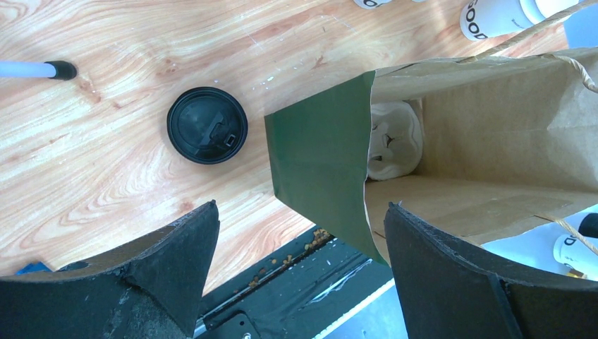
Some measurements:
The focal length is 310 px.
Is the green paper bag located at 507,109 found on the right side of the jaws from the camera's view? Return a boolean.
True

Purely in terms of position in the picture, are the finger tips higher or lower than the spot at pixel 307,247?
In the picture, the finger tips appear higher than the spot at pixel 307,247.

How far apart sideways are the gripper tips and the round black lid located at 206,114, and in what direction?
11.8 cm left, approximately.

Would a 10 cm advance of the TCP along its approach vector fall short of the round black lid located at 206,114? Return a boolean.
True

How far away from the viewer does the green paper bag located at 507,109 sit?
About 30.0 cm.

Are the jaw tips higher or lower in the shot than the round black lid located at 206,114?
The jaw tips are lower in the shot.

